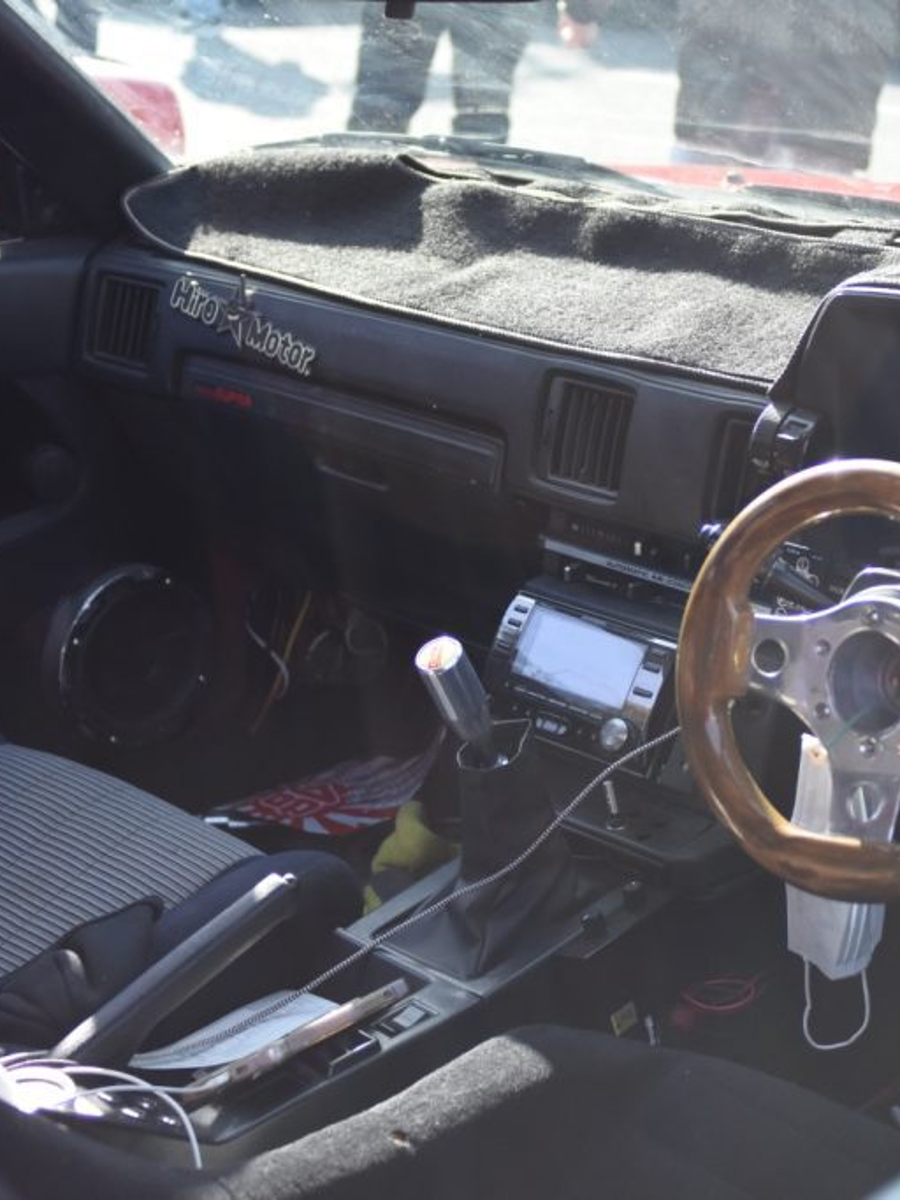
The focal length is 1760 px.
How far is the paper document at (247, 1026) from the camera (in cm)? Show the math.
Edge pixels: (130, 1067), (338, 1005)
Physical size ≈ 25.4 cm
Apparent size = √((338 - 130)² + (1067 - 1005)²) = 217 px
Distance = focal length × physical size / apparent size = 1760 × 25.4 / 217 = 206.0 cm
